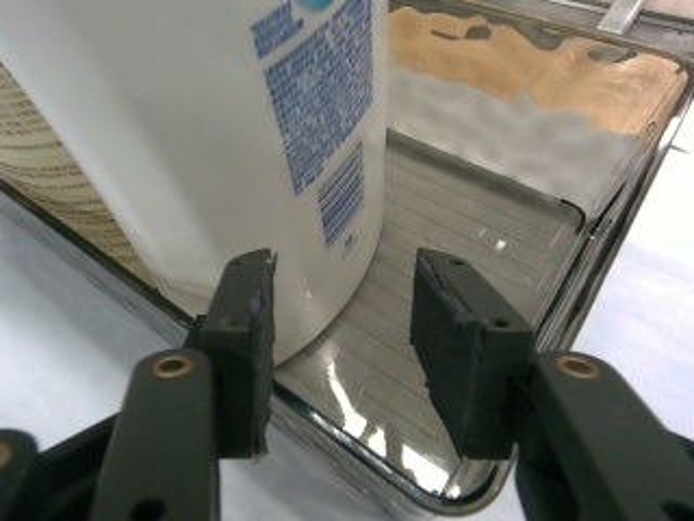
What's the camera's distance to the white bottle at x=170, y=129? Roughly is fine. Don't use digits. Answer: eight centimetres
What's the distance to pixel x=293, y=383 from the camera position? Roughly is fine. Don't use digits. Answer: eighteen centimetres
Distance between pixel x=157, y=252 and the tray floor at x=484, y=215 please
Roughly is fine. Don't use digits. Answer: fifteen centimetres
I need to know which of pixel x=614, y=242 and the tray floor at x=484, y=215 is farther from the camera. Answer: the tray floor at x=484, y=215
